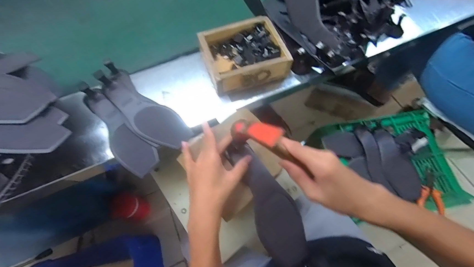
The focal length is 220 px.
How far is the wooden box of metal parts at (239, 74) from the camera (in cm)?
52.4
